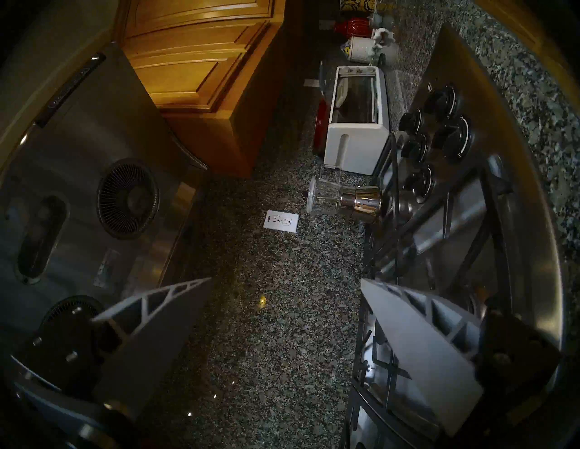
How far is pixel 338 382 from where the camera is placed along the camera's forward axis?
0.54 m

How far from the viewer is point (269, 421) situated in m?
0.50

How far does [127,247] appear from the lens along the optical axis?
22.03 inches

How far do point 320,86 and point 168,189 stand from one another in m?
0.67

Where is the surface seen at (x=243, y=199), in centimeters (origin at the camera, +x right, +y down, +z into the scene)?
(-15.5, -8.5, 80.4)

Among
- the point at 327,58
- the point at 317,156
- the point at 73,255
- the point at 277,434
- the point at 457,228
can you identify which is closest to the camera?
the point at 457,228

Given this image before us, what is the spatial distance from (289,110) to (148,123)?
64.5 centimetres

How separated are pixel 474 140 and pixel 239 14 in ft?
3.99

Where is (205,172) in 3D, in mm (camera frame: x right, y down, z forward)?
(-304, -188, 816)

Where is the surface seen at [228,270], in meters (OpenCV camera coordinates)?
(-0.184, 0.152, 0.692)

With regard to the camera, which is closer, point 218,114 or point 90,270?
point 90,270

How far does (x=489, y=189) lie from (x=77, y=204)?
2.218 ft

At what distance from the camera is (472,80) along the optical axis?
21.9cm

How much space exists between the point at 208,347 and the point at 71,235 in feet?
1.48

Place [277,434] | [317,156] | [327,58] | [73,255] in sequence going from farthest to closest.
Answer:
1. [327,58]
2. [317,156]
3. [277,434]
4. [73,255]

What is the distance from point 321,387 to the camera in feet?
1.75

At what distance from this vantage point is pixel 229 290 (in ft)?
2.18

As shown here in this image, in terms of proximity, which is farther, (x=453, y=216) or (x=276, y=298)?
(x=276, y=298)

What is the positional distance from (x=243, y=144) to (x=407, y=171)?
515mm

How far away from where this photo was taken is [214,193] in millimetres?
824

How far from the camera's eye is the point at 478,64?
0.20 meters

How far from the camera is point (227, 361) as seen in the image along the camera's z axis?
577mm

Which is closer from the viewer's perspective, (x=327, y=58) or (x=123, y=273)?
(x=123, y=273)
